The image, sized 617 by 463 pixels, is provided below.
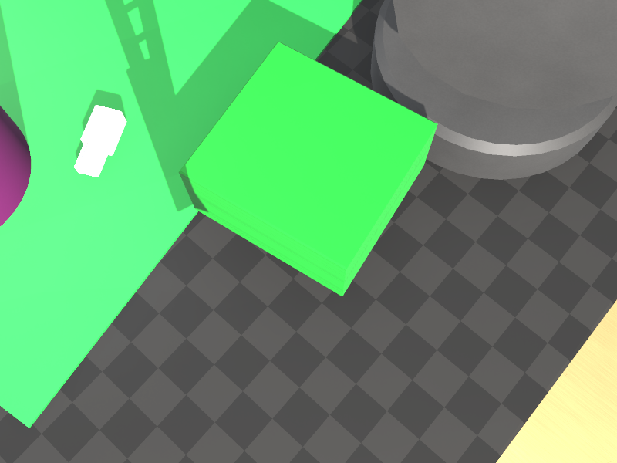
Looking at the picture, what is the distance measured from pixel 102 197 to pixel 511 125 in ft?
0.696

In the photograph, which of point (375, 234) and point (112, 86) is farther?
point (112, 86)

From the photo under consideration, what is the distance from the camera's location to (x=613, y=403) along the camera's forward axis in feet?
3.155

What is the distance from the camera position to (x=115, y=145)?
359mm

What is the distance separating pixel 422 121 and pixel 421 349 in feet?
0.359

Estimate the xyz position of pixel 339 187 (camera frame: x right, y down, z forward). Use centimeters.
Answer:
(1.4, -2.0, 30.2)

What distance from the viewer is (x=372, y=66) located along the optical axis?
0.366m

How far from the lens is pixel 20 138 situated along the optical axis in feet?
1.151

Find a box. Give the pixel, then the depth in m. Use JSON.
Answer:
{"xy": [308, 165], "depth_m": 0.306}

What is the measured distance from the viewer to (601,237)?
34.3 centimetres

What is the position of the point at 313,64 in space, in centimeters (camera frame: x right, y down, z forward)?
(0.2, -8.1, 32.5)

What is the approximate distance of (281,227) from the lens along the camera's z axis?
295mm

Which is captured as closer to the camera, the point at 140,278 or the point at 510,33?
the point at 510,33

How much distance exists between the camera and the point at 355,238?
0.961ft

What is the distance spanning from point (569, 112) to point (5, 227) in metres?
0.292

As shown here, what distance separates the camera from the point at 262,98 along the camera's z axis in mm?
318

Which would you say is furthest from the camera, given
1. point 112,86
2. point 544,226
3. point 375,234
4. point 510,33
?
point 112,86

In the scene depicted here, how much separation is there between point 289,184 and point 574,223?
15.4 centimetres
